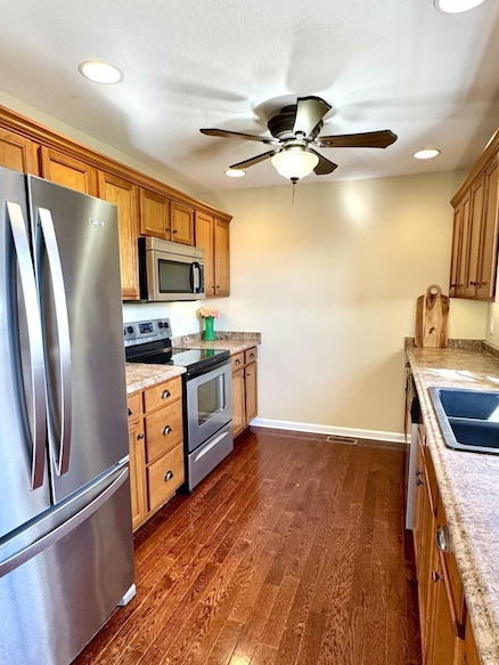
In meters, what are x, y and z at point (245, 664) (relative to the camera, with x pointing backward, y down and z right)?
(-1.47, 1.31, -0.01)

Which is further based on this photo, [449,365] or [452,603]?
[449,365]

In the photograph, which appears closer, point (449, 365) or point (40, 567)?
point (40, 567)

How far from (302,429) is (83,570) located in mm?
2728

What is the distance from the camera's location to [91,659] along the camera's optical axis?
1.51 meters

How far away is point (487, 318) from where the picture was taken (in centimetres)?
324

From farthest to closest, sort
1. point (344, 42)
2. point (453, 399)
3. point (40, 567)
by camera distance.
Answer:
point (453, 399)
point (344, 42)
point (40, 567)

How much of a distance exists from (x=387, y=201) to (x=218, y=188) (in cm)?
163

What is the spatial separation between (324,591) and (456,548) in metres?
1.34

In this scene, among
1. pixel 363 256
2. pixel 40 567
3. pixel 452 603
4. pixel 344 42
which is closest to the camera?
pixel 452 603

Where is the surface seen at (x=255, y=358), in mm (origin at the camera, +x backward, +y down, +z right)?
(-4019, 289, 77)

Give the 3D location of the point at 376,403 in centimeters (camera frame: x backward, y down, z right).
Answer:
(-367, 70, 124)

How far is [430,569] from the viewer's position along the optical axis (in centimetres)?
128

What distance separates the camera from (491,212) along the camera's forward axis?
2079 mm

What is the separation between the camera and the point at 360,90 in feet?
6.49

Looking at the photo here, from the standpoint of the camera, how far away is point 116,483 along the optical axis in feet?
5.41

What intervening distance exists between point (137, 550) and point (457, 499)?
6.24 feet

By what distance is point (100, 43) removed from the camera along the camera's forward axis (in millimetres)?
1635

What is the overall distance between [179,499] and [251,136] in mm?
2362

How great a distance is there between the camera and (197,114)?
226 cm

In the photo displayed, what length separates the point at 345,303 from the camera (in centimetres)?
370

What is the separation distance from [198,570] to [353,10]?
2556 millimetres

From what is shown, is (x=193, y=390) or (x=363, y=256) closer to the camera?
(x=193, y=390)
